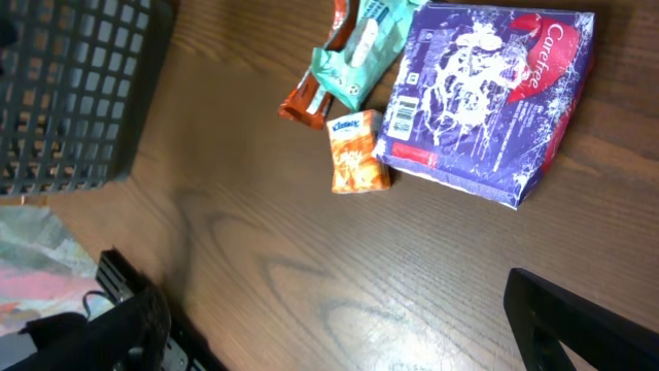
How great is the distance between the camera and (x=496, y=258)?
270mm

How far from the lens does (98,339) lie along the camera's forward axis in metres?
0.067

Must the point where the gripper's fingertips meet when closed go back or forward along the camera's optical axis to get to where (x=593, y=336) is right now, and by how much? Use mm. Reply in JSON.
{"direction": "back", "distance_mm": 31}

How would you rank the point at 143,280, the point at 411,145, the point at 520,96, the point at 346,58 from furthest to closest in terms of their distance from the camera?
the point at 143,280 > the point at 346,58 > the point at 411,145 > the point at 520,96

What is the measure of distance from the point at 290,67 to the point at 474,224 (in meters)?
0.267

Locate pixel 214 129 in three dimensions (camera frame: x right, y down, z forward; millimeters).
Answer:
(-158, -77, 472)

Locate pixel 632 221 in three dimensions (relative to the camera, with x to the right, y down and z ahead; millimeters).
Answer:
(209, 25, 226)

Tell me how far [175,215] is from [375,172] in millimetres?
358

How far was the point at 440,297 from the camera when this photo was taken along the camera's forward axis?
0.965 feet

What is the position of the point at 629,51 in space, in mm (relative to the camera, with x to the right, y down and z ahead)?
(210, -92, 229)

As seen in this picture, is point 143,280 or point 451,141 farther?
point 143,280

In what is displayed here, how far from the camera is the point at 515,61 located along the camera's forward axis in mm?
211

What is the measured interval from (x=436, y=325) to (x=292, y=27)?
0.356 m

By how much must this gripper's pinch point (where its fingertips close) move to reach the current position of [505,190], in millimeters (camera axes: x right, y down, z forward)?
(121, -31, 129)

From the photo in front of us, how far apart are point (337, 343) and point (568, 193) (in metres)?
0.256

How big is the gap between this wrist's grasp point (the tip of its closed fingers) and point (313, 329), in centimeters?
30.1

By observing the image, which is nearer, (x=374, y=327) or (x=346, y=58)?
(x=346, y=58)

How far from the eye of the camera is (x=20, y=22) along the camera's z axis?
15.10 inches

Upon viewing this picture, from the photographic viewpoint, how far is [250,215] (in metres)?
0.427

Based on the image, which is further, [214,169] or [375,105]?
[214,169]

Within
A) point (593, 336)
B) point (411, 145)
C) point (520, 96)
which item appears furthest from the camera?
point (411, 145)

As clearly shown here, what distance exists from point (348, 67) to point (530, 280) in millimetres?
258

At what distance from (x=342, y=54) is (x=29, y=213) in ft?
3.111

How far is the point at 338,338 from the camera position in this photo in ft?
1.150

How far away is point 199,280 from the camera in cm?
48.1

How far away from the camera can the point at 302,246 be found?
38.0 cm

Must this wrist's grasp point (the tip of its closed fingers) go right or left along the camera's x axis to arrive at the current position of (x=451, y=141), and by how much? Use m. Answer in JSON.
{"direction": "right", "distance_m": 0.089}
